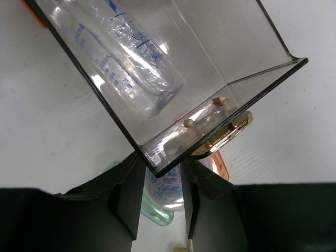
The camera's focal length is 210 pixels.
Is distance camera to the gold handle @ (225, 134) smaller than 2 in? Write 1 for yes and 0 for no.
0
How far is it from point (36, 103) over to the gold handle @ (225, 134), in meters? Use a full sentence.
A straight line from point (36, 103) to the gold handle @ (225, 134) would be 0.174 m long.
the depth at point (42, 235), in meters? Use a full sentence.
The camera sees point (42, 235) at a depth of 0.038 m.
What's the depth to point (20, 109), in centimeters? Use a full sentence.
In camera coordinates, point (20, 109) has a depth of 18.8 cm.
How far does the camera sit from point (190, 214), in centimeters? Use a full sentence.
The camera is separated from point (190, 214) by 8.6 cm.
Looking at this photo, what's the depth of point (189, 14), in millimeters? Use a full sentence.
The camera is separated from point (189, 14) by 220 mm.
